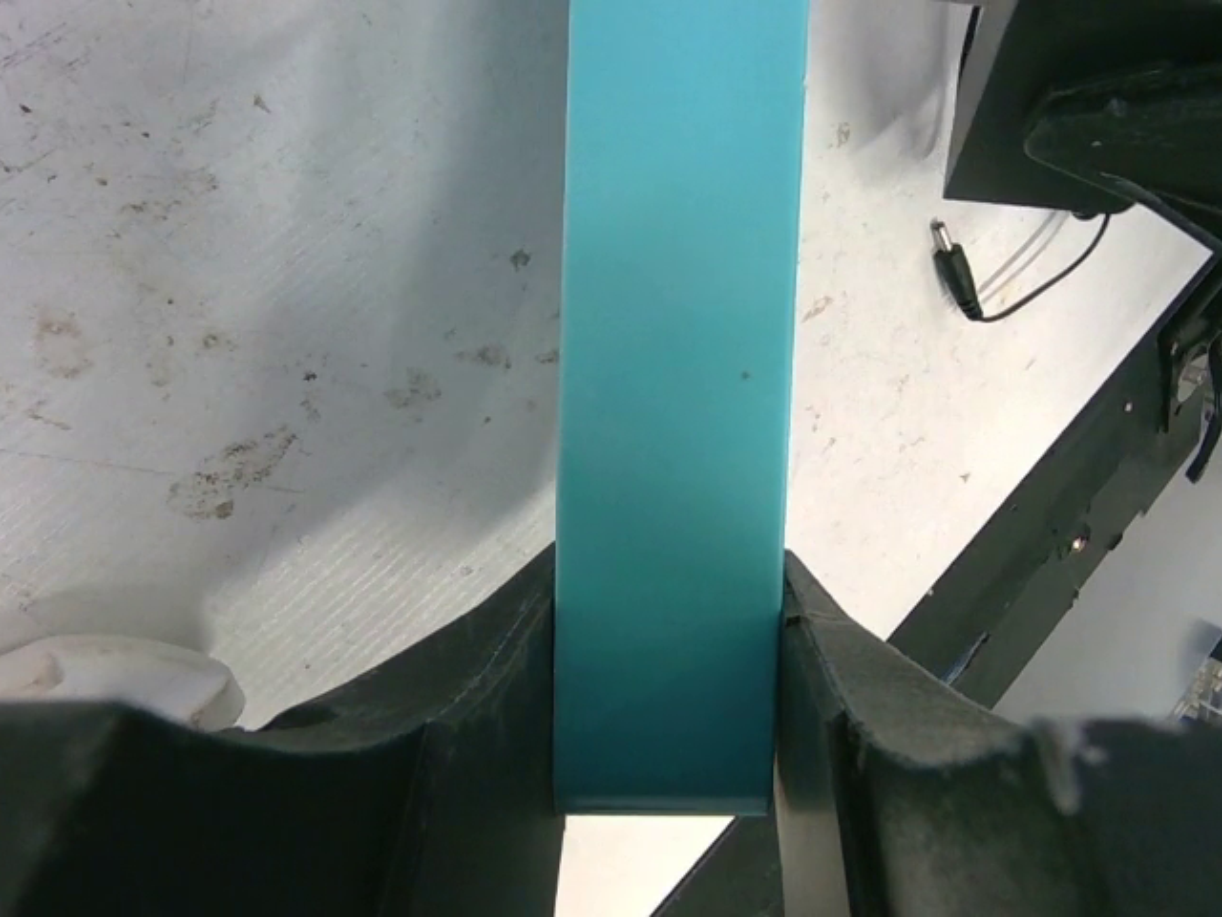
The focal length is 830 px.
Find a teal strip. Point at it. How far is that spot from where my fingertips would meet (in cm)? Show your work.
Where the fingertips would meet: pixel (675, 563), depth ≈ 14.9 cm
Teal strip: pixel (682, 67), depth ≈ 10.7 cm
Forward = object depth − fingertip depth = 10.7 − 14.9 = -4.2 cm
Right of the fingertips ≈ 0.2 cm
Down from the fingertips ≈ -6.9 cm
Straight-line distance = √(forward² + right² + down²) = √((-4.2)² + 0.2² + (-6.9)²) = 8.1 cm
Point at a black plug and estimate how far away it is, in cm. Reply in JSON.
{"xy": [953, 268], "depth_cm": 25.2}
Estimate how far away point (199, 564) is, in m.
0.146
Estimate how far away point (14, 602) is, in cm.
13.0
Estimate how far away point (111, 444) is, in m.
0.130
